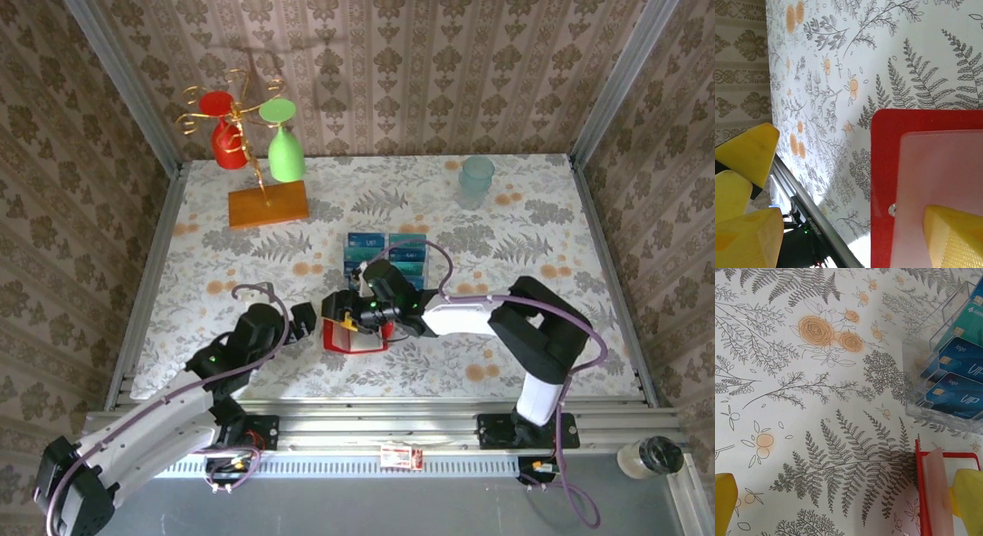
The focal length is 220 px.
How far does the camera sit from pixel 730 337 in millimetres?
192

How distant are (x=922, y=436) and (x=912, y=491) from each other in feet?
0.198

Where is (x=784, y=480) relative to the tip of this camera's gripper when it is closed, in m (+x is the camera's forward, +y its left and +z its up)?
(0.074, 0.049, -0.027)

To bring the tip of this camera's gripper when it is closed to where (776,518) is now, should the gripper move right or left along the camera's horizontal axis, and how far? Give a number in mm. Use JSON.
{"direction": "left", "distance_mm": 51}

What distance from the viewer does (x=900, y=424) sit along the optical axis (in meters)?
0.235

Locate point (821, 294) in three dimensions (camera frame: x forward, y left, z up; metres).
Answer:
(0.260, 0.033, 0.130)

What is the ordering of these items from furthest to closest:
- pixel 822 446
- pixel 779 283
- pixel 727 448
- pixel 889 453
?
pixel 779 283, pixel 889 453, pixel 822 446, pixel 727 448

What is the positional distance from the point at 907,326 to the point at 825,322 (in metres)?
0.124

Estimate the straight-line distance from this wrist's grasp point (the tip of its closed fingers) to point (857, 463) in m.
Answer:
0.107

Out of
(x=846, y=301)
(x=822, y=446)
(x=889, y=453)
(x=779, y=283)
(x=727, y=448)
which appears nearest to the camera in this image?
(x=727, y=448)

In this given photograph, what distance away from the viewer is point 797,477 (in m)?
0.173

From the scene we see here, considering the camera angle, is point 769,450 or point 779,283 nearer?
point 769,450

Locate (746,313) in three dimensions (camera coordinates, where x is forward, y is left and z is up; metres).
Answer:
(0.208, 0.100, 0.087)

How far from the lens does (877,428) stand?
22.2 centimetres

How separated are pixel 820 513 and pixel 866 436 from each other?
79mm

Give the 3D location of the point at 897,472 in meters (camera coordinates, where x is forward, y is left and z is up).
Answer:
(0.213, -0.047, -0.069)

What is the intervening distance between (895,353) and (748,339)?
0.556 feet

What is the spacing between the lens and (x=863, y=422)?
0.714 ft

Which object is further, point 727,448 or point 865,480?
point 865,480

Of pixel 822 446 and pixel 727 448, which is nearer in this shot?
pixel 727 448

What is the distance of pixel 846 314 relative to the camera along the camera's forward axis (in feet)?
0.868

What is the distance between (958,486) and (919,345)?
0.791 feet

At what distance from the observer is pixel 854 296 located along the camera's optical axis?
28.3 centimetres

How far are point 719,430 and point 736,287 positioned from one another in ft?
0.487

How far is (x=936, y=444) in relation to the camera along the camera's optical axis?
24.6cm

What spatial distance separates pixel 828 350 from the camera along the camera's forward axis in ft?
0.763

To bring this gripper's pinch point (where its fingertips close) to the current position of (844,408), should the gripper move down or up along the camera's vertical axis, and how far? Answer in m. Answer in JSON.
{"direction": "up", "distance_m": 0.028}
